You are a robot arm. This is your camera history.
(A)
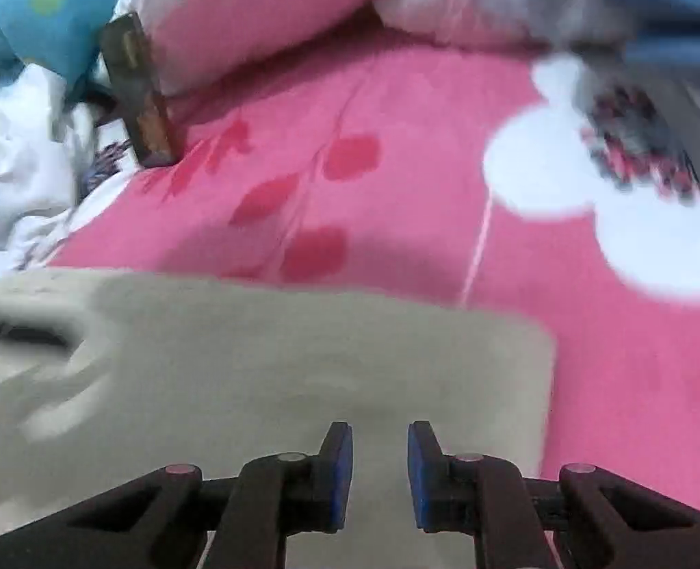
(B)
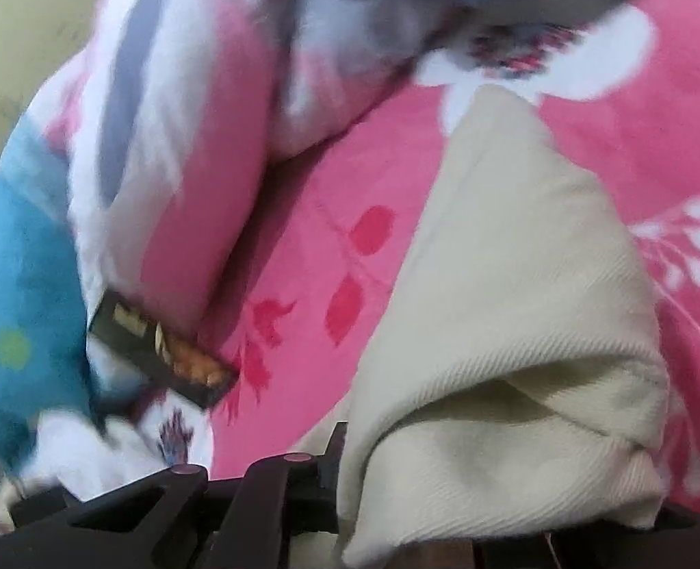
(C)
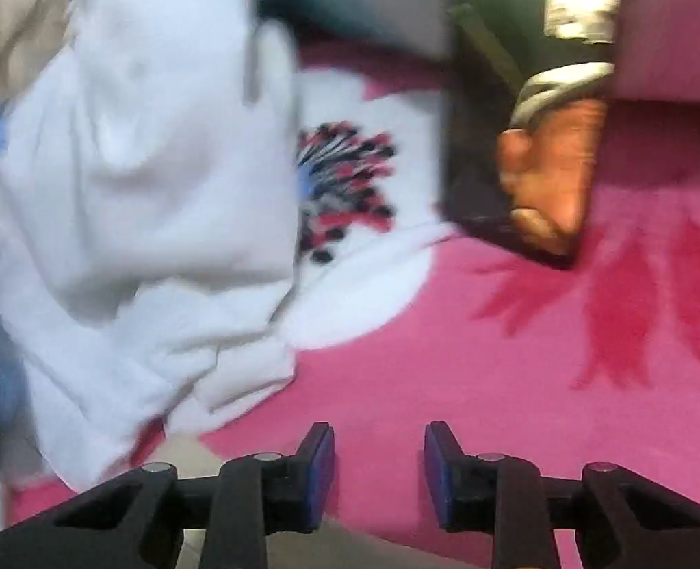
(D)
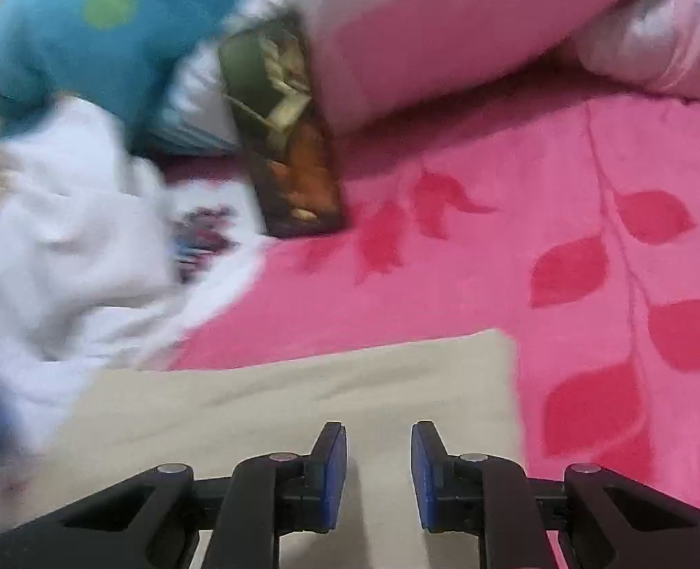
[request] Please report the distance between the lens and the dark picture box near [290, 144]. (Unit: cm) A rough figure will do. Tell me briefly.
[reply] The camera is 34 centimeters from the dark picture box near [290, 144].
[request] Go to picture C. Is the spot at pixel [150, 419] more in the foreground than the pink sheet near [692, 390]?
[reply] No.
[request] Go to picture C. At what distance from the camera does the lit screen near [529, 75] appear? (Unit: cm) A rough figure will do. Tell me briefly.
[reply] Its depth is about 18 centimeters.
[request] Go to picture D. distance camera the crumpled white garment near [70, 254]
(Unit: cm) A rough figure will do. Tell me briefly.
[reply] Approximately 31 centimeters.
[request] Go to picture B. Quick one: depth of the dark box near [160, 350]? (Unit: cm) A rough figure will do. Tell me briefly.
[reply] 49 centimeters or so.
